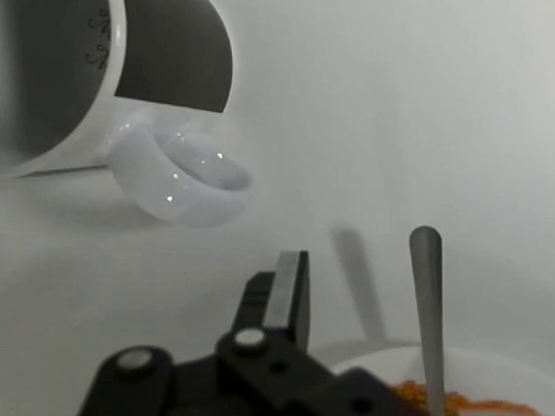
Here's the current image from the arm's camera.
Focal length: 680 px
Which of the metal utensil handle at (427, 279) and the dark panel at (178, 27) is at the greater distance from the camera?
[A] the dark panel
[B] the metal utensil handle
B
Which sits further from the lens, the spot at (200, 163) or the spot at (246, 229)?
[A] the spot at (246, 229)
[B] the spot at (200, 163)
A
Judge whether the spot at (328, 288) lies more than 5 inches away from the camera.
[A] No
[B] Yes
B
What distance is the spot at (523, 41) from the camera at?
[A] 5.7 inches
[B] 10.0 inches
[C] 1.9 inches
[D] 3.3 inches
B
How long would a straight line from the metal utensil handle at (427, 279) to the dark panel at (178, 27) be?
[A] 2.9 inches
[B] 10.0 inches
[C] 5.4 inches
C
